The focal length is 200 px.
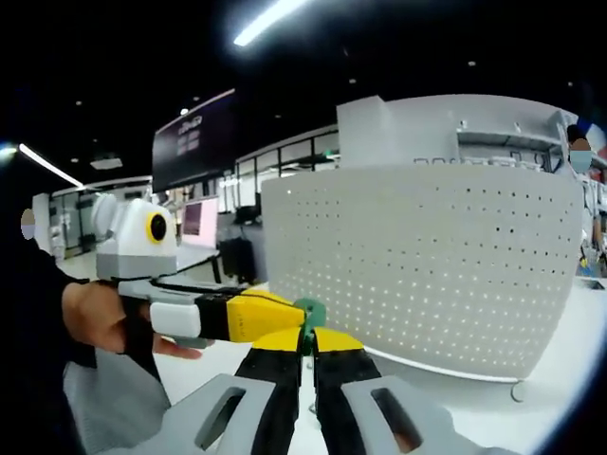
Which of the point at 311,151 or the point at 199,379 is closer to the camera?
the point at 199,379

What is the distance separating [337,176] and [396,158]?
2571 millimetres

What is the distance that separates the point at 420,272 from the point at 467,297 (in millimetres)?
94

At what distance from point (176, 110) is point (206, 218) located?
281.2cm

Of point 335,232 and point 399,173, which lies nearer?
point 399,173

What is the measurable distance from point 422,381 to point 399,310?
15.7cm

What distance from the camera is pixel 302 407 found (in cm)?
23.7

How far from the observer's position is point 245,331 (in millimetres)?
106

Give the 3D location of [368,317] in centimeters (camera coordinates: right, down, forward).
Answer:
(12.1, 16.3, 36.0)

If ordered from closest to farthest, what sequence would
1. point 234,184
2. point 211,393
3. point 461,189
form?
point 211,393 < point 461,189 < point 234,184

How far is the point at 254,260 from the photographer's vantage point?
2.606 meters

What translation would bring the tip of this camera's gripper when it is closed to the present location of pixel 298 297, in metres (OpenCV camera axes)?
(-0.033, 0.102, 0.361)

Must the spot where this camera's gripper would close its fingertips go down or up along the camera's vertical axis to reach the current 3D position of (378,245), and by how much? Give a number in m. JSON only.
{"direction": "up", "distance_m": 0.038}

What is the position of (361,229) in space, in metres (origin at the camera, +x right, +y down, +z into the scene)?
(0.097, -0.008, 0.346)

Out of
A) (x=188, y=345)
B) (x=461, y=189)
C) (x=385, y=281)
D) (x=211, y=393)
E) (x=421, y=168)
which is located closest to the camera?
(x=211, y=393)

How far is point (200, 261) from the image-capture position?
69.7cm

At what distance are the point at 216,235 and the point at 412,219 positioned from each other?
2.408 ft

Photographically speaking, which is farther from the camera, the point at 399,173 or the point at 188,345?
the point at 399,173

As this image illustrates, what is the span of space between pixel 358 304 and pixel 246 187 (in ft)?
18.073

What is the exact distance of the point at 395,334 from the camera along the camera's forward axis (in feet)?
1.063

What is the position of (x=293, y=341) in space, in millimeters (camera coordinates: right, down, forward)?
(-6, 52, 87)

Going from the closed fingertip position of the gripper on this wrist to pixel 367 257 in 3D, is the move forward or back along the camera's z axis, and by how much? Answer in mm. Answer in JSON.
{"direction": "forward", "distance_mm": 218}

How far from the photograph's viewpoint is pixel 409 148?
2.289 metres

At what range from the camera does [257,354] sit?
2.83 inches

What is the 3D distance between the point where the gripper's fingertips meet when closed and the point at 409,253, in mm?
226

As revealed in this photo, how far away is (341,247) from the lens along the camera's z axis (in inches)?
14.95

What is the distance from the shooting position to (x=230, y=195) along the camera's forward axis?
5.668 meters
